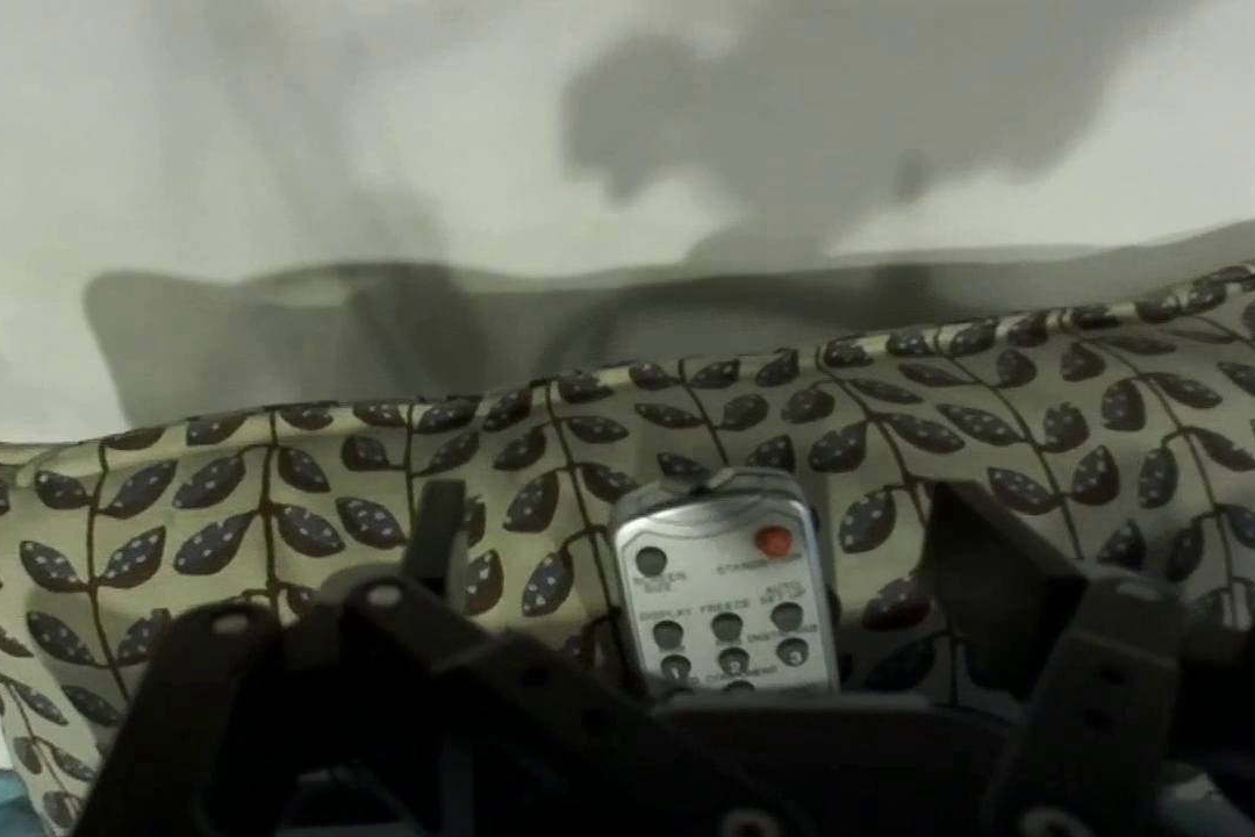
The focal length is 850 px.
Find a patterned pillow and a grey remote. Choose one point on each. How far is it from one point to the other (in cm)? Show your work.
Patterned pillow: at (1085, 408), depth ≈ 24.5 cm
Grey remote: at (724, 600), depth ≈ 20.0 cm
Gap in the image plane ≈ 12.3 cm
Depth gap = 24.5 - 20.0 = 4.5 cm
Total distance = sqrt(gap in the image plane^2 + depth gap^2) = sqrt(12.3^2 + 4.5^2) = 13.1 cm
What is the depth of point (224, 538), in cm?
22.4
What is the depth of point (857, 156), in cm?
30.1
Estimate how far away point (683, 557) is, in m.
0.196
